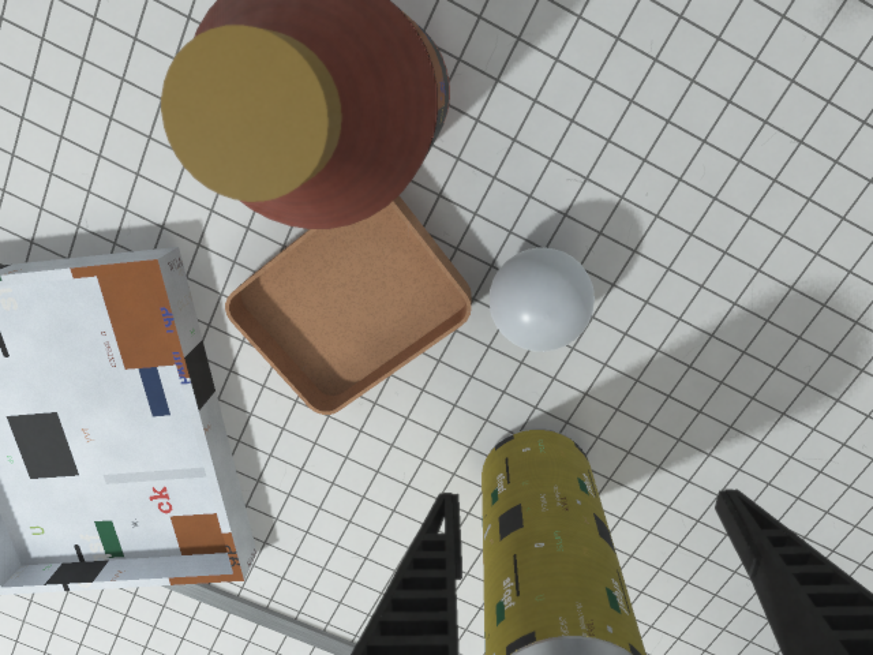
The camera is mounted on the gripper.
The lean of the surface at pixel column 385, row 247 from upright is 90 degrees.
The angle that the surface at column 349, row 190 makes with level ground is 61 degrees.
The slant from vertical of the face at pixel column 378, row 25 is 29 degrees.
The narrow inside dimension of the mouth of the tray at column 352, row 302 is 0.07m.
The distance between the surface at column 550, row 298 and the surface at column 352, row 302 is 0.09m.
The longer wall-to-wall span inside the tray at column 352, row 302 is 0.09m.
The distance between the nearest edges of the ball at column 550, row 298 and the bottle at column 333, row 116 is 0.05m.
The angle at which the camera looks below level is 69 degrees.
